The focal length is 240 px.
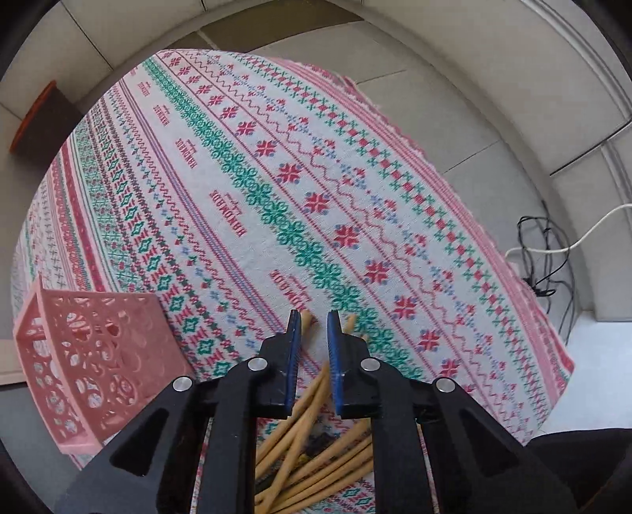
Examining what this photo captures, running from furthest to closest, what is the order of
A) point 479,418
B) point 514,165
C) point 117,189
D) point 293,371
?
point 514,165, point 117,189, point 293,371, point 479,418

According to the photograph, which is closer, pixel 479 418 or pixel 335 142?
pixel 479 418

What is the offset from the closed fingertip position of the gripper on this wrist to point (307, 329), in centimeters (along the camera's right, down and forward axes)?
(-0.5, 0.8, 1.3)

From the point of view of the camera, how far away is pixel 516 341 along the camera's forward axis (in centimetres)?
13.4

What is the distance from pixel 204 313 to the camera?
0.145 meters

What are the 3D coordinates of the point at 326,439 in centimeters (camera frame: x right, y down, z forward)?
(0.7, 12.2, 13.1)

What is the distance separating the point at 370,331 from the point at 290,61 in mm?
250

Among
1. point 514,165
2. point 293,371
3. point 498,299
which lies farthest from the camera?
point 514,165

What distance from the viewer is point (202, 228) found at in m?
0.153

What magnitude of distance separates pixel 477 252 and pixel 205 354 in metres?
0.200

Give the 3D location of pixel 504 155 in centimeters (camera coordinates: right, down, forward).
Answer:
(47.7, -26.1, 43.8)

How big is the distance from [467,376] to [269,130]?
23.2 centimetres

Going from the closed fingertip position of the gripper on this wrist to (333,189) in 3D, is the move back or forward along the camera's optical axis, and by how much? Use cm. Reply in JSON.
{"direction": "forward", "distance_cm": 2.4}

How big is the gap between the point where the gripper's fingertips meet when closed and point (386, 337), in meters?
0.047

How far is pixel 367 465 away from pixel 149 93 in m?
0.398

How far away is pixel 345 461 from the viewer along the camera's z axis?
0.126 metres

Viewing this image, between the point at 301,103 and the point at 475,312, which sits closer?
the point at 475,312

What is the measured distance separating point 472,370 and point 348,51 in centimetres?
74.1

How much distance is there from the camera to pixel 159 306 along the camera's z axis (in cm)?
14.6

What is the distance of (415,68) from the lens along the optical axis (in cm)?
47.8

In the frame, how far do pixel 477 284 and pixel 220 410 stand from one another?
166 mm

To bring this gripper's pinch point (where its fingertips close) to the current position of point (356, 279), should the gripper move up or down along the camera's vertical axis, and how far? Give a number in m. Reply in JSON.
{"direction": "up", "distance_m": 0.022}

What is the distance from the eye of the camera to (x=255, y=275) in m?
0.148

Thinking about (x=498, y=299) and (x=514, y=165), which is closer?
(x=498, y=299)

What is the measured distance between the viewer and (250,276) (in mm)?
148

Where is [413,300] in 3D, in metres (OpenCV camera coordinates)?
(0.061, 0.026, 0.143)

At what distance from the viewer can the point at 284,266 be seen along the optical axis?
148mm
